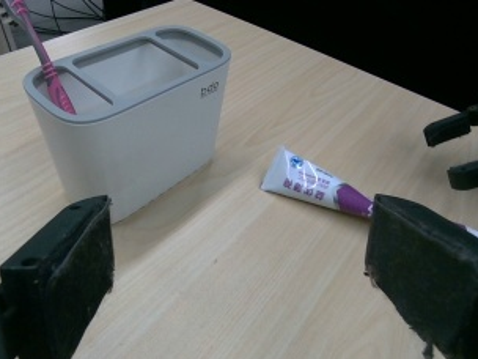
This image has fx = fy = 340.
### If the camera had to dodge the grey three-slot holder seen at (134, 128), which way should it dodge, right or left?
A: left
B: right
B

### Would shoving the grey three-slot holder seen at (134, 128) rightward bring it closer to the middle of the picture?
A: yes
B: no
A

